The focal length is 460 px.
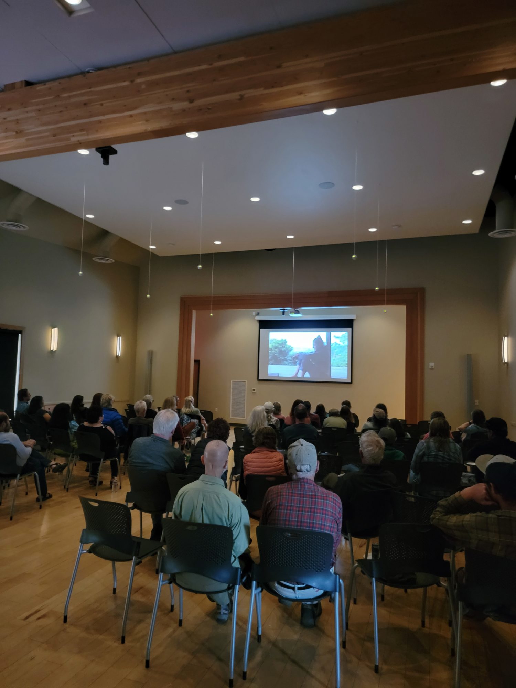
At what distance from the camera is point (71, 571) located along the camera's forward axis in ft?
12.1

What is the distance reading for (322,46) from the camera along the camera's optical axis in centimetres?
361

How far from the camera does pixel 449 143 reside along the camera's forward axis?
5.43 m

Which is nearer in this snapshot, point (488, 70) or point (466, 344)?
point (488, 70)

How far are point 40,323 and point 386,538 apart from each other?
9137mm

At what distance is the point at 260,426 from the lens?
557 centimetres

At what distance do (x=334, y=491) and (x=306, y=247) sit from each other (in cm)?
885

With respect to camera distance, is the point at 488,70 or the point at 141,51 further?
the point at 141,51

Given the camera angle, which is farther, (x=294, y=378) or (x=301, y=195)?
(x=294, y=378)

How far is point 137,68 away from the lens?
13.7 ft

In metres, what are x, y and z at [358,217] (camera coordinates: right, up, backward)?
(1.82, 2.28, -8.31)

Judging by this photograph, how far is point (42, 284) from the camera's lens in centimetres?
988

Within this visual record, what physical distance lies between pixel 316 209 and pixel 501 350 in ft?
15.8

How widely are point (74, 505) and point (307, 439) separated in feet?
9.56

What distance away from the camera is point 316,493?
2721 millimetres

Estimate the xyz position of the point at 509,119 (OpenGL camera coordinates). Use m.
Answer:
(2.67, 2.39, -4.88)

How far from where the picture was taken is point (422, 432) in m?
7.96

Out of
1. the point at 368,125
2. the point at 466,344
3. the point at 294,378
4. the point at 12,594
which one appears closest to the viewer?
the point at 12,594

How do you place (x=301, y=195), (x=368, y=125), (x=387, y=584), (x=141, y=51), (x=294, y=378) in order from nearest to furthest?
1. (x=387, y=584)
2. (x=141, y=51)
3. (x=368, y=125)
4. (x=301, y=195)
5. (x=294, y=378)

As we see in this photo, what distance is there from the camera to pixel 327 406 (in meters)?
13.6

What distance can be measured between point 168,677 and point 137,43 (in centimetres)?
468

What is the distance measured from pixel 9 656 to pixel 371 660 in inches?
80.7

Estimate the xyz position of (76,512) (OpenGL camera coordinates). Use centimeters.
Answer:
(-204, -190, -517)
